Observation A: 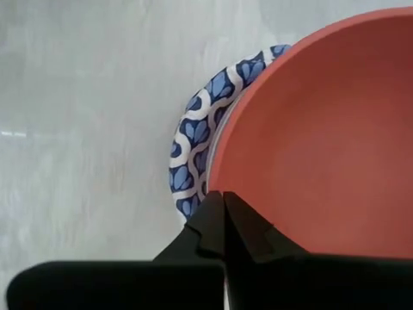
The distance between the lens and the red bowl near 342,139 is 15.3 cm.
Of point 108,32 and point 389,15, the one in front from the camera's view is point 389,15.
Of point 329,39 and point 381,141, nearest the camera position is point 329,39.
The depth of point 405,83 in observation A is 14.2 cm.
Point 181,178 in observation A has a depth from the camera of 18.8 cm.
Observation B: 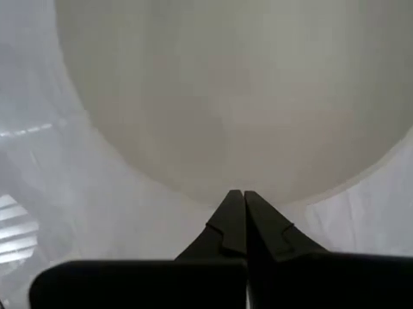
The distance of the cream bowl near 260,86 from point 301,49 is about 4.1 cm.
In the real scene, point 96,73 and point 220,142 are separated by 11.0 cm, point to point.
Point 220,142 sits 22.9 cm from the camera.
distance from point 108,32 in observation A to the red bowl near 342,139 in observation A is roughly 22.0 cm
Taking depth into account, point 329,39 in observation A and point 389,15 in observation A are 2.3 cm apart.
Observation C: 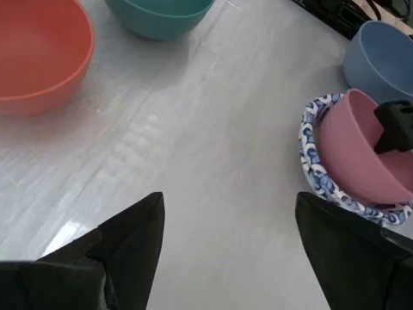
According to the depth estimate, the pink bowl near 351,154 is 30.2 cm from the camera.
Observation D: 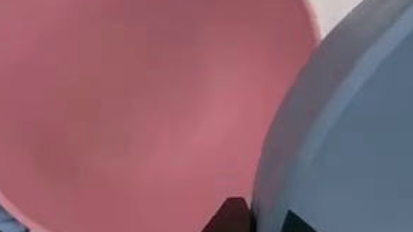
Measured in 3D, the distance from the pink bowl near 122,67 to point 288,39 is 8.4 cm.
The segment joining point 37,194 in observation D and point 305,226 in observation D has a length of 13.8 cm.
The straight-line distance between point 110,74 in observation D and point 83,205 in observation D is 6.8 cm.
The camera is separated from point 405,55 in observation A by 13.1 cm.
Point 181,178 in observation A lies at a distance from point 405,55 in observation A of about 13.6 cm.
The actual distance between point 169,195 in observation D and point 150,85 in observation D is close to 5.8 cm.
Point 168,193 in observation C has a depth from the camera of 31.6 cm.
